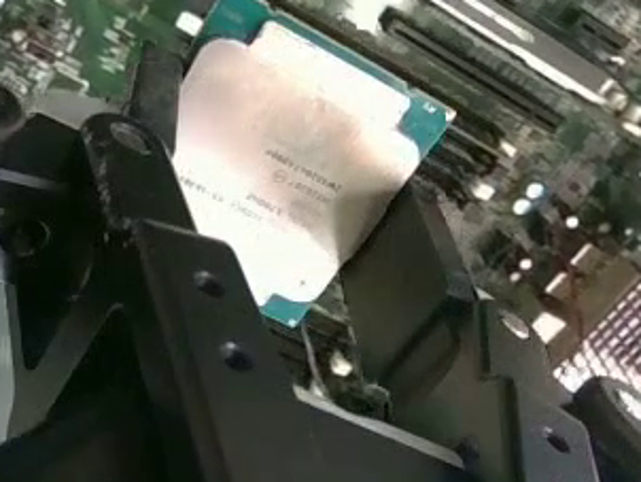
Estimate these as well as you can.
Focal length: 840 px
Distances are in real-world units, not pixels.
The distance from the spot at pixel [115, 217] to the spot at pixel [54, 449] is 30 millimeters.
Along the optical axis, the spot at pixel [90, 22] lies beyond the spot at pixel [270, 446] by 270 millimeters.
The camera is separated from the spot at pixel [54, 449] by 69 millimeters.
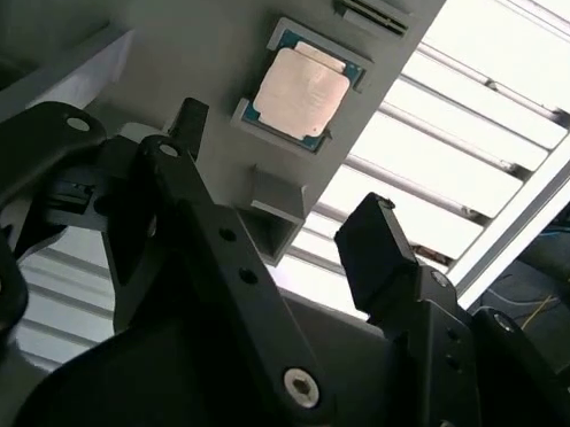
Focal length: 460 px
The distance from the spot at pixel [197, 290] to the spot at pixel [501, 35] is 246 millimeters.
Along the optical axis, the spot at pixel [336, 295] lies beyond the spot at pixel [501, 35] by 99 millimeters.
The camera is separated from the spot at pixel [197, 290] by 79 millimeters.
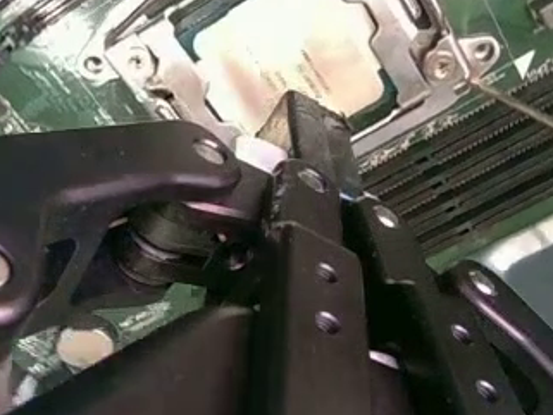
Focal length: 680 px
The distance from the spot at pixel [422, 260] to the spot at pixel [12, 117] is 137 millimeters.
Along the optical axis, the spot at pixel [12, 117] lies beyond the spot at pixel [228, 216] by 88 millimeters.
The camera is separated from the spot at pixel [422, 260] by 118 millimeters.
